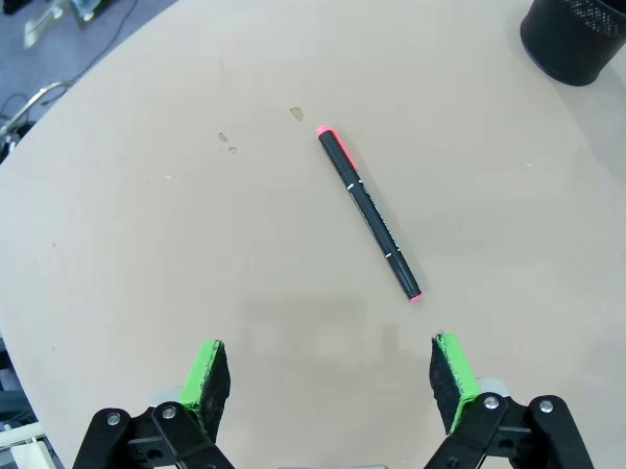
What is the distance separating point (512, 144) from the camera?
241 millimetres

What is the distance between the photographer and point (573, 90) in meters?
0.238

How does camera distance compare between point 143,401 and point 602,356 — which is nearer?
point 602,356

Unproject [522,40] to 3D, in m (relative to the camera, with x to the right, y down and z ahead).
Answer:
(0.171, -0.162, 0.249)

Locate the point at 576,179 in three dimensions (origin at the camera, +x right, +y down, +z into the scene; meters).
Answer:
(0.194, -0.042, 0.230)

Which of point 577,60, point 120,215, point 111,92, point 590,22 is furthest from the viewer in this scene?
point 111,92

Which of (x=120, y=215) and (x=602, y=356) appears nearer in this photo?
(x=602, y=356)

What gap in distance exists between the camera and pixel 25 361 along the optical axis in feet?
0.935

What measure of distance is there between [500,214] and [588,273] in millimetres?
84

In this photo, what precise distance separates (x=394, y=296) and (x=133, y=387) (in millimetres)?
215

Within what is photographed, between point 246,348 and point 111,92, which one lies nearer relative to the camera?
point 246,348

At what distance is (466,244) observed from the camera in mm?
238

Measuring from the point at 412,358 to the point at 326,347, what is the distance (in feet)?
0.191

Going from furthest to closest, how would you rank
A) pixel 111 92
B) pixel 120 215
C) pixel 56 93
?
1. pixel 56 93
2. pixel 111 92
3. pixel 120 215

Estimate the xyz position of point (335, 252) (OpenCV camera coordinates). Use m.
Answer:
(0.015, 0.012, 0.251)

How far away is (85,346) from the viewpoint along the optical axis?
0.274 m

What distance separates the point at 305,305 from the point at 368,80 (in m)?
0.169

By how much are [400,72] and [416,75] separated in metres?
0.013

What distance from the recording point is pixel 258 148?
270 mm

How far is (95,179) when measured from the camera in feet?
0.958

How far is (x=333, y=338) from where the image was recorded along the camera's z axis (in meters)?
0.244

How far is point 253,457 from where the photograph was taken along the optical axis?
24.1 centimetres

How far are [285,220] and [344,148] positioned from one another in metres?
0.065
